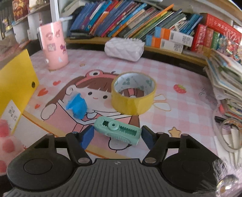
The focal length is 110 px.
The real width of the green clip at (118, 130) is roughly 2 cm.
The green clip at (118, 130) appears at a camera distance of 13 cm.
